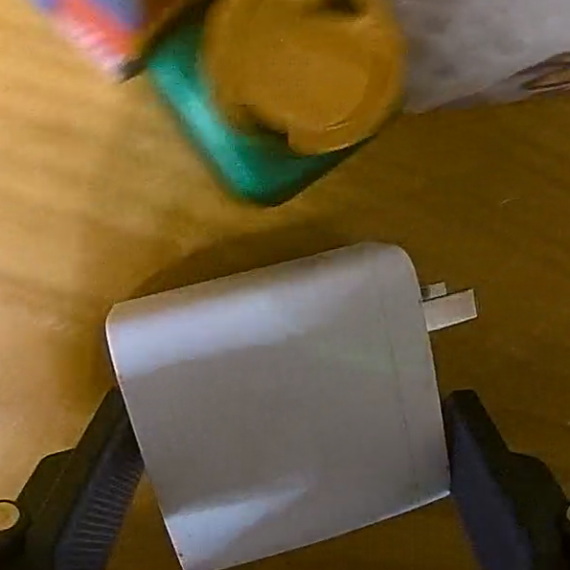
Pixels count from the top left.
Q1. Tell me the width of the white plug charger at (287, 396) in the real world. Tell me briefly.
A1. The span of the white plug charger at (287, 396) from edge to edge is 56 mm.

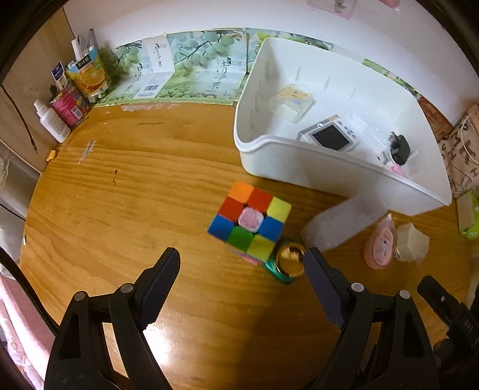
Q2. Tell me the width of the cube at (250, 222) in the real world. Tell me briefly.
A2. The span of the cube at (250, 222) from edge to edge is 53 mm.

